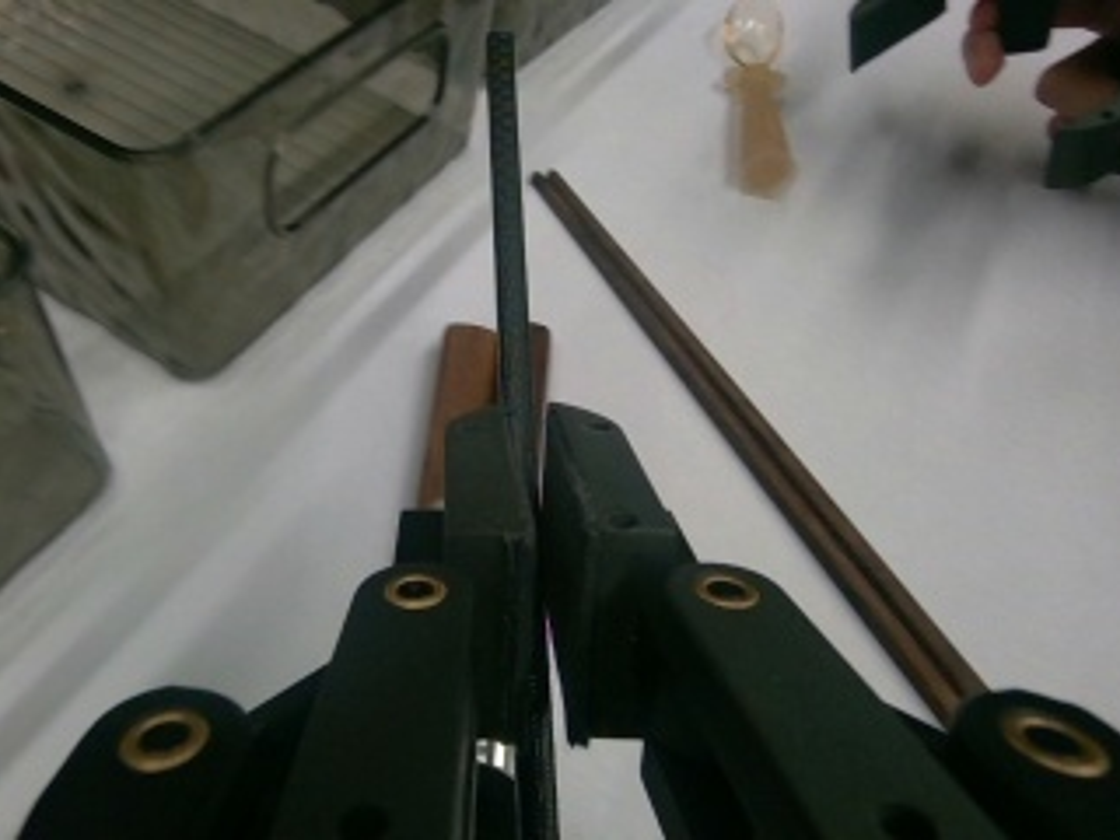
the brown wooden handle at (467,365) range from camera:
215 millimetres
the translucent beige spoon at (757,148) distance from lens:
294 millimetres
